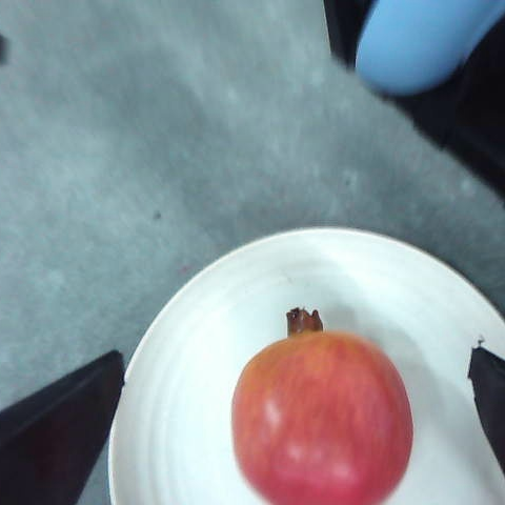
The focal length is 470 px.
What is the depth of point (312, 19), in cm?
32.7
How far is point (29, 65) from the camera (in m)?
0.362
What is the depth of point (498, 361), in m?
0.116
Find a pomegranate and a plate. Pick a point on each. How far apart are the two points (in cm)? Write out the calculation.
Pomegranate: at (321, 422), depth: about 16.7 cm
Plate: at (215, 305), depth: about 25.7 cm
Offset in the image plane: about 6.1 cm
Depth offset = 25.7 - 16.7 = 9.0 cm
Total distance = sqrt(offset in the image plane^2 + depth offset^2) = sqrt(6.1^2 + 9.0^2) = 10.9 cm
